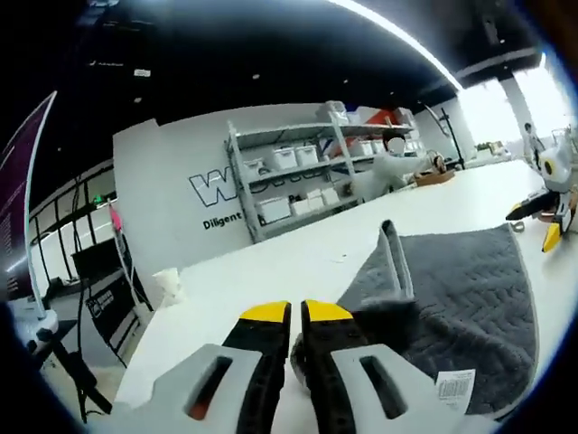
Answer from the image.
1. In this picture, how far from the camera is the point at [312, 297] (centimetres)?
Around 29.5 centimetres.
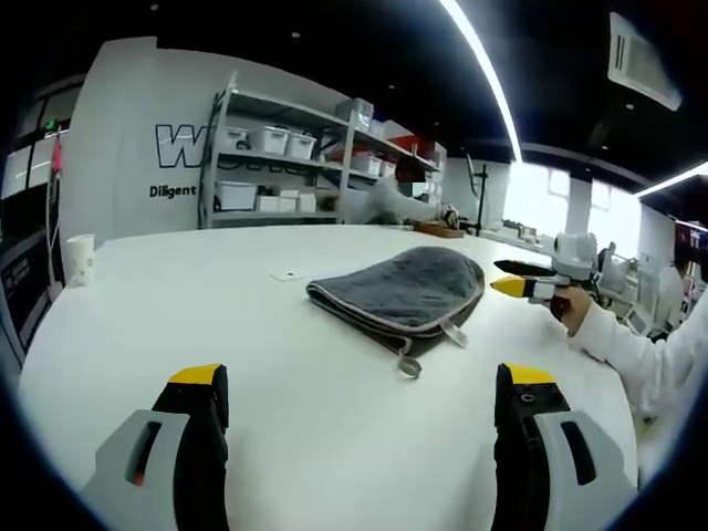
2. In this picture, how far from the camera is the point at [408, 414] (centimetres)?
Around 15.4 centimetres.
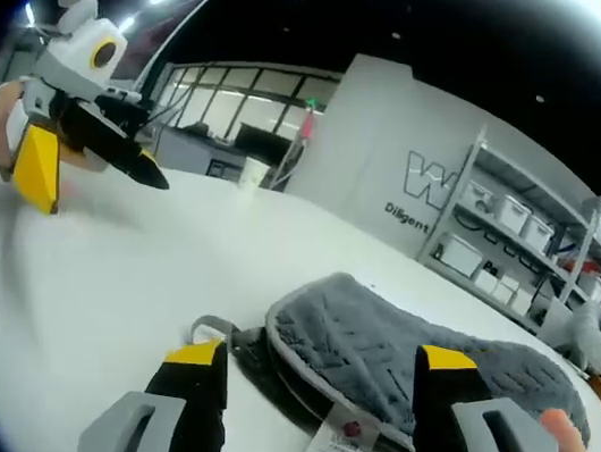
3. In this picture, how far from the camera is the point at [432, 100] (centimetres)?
Around 221.1 centimetres.
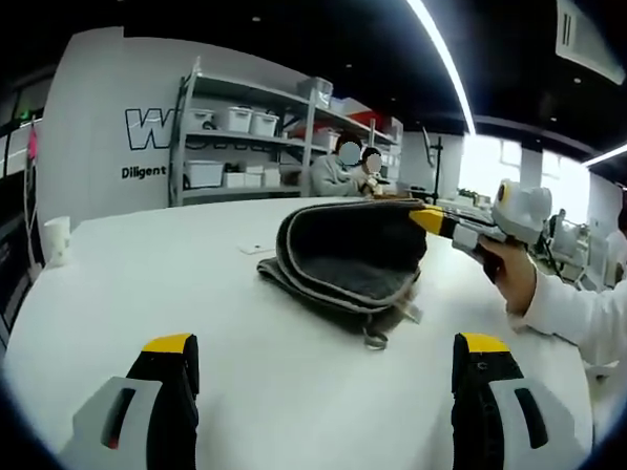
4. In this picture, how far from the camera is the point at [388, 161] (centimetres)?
Around 463.0 centimetres.
